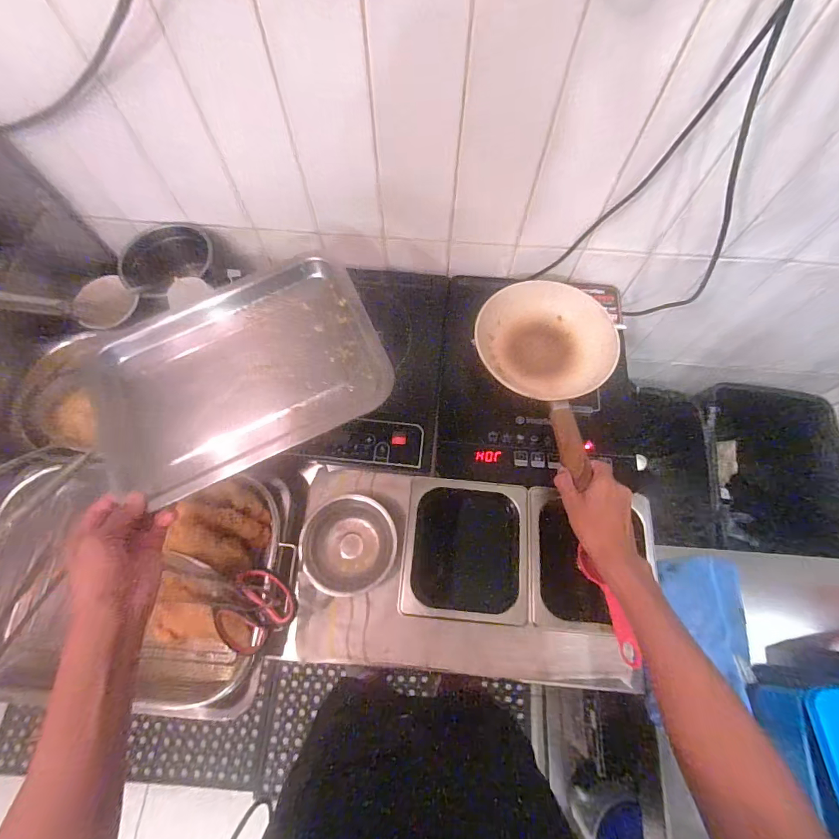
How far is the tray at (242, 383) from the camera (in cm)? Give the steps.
Edges: (96, 442), (369, 315)
Physical size ≈ 34.2 cm
Apparent size = √((369 − 96)² + (442 − 315)²) = 301 px
Focal length ≈ 420 px
Depth = focal length × physical size / apparent size = 420 × 34.2 / 301 = 47.7 cm
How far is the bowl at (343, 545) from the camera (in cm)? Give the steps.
Edges: (349, 494), (348, 596)
Physical size ≈ 14.3 cm
Apparent size = √((349 − 348)² + (596 − 494)²) = 102 px
Depth = focal length × physical size / apparent size = 420 × 14.3 / 102 = 58.9 cm
